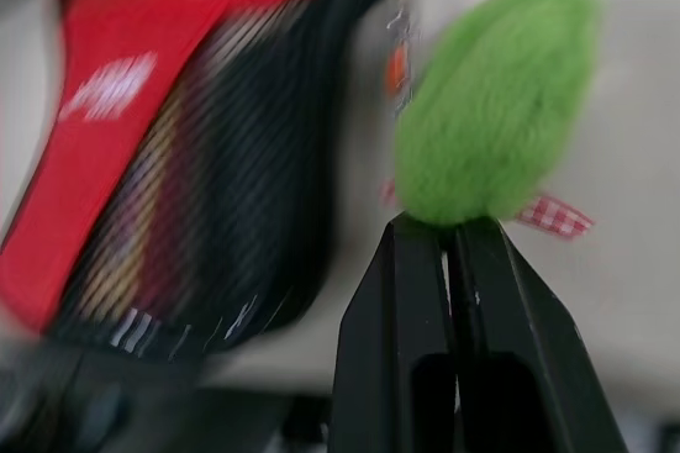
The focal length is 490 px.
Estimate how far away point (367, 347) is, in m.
0.063
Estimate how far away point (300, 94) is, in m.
0.145
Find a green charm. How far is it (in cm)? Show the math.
Pixel: (495, 101)
Edge pixels: (429, 61), (568, 134)
Span in the image = √((568 − 429)² + (134 − 61)²) = 157 px
Physical span ≈ 2.7 cm
Depth = focal length × physical span / span in the image = 490 × 2.7 / 157 = 8.4 cm
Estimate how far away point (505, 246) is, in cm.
7.3
